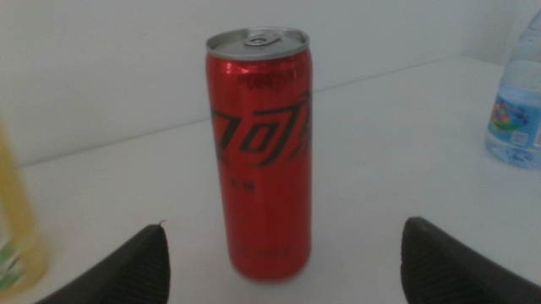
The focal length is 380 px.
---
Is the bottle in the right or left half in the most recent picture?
right

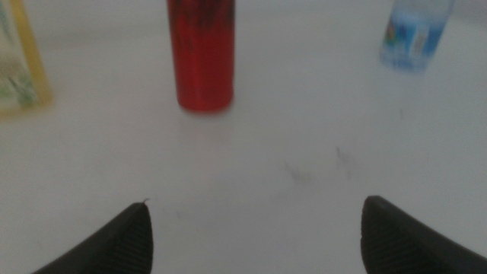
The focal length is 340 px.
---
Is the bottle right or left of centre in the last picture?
right

